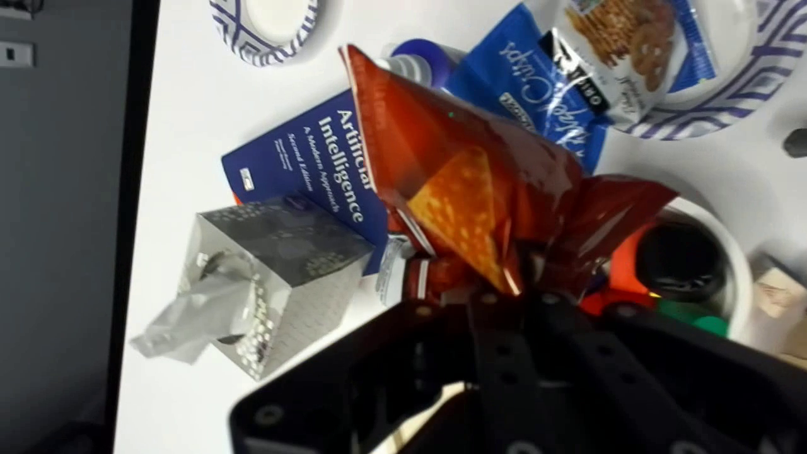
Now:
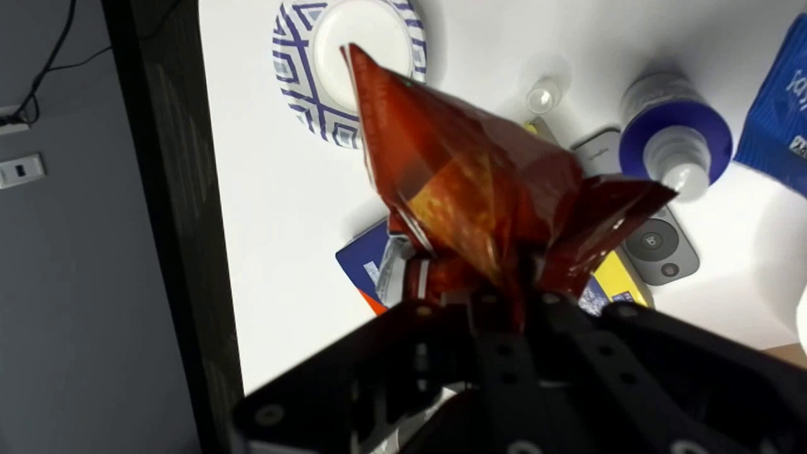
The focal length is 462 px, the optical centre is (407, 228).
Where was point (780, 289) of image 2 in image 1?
hidden
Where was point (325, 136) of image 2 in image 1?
[234, 49]
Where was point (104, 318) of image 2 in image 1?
[48, 218]
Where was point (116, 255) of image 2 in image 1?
[78, 162]
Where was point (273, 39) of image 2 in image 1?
out of view
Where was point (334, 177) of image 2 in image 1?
[242, 93]
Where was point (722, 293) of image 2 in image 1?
hidden
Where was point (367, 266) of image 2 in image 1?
[242, 171]
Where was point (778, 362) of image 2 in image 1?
on the gripper
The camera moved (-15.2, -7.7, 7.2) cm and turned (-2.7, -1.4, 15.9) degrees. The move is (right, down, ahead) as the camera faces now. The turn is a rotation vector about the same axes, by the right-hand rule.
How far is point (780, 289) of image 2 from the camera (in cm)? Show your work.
Match in image 1: hidden, so can't triangulate
Depth ~ 36.9 cm
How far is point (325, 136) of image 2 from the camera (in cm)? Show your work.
Match in image 1: (234, 49)
Lens distortion: small
Corrected for the turn = (234, 49) rotated by (2.7, 1.4, -15.9) degrees = (198, 79)
Parallax in x = 198 - 325 = -127 px
Pixels from centre = 198 - 407 = -209 px
Depth = (focal length * move right - pixels from centre * move ahead) / parallax = (462 * (-15.2) - (-209) * 7.2) / (-127) = (-7022.4 - (-1504.8)) / (-127) = -5517.6 / (-127) = 43.4 cm
